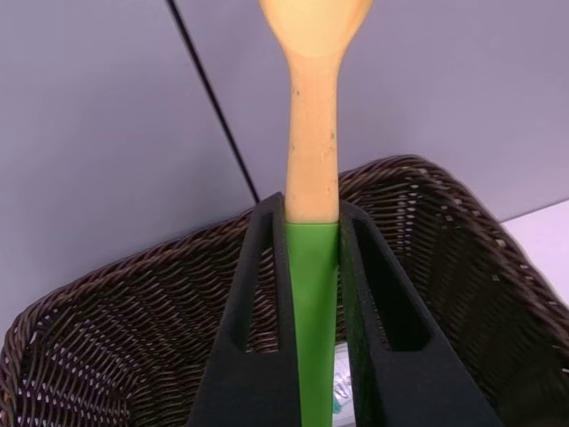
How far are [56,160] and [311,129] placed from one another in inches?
7.38

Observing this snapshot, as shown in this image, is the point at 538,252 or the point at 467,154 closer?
the point at 467,154

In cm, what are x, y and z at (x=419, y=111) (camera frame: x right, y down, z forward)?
(8.2, -6.2, 28.1)

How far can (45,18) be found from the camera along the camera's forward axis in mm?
199

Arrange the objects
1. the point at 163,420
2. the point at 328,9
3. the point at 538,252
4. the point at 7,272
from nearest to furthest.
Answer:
the point at 328,9, the point at 7,272, the point at 163,420, the point at 538,252

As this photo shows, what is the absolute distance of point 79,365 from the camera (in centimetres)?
30.6

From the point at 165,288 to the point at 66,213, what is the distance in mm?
81

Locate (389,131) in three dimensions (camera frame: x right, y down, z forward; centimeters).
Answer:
(6.5, -5.1, 28.6)

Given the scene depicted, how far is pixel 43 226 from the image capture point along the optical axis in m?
0.274

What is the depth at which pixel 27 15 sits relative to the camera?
196 millimetres

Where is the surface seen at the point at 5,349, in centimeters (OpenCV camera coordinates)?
(-17.5, 8.5, 27.7)

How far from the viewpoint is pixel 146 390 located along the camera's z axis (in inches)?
13.36

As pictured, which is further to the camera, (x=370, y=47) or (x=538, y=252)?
(x=538, y=252)

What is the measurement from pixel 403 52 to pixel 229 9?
0.321 feet

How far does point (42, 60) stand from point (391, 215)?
22.2cm

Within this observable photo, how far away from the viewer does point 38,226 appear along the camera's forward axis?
275mm

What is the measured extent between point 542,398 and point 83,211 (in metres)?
0.267

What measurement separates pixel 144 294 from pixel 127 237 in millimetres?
42

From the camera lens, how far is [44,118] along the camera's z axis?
229 millimetres

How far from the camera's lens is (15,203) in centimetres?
26.0

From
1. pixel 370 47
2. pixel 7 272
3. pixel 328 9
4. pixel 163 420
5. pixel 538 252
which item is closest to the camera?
pixel 328 9

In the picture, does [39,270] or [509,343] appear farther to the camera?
[39,270]

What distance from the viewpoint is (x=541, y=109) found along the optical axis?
11.89 inches
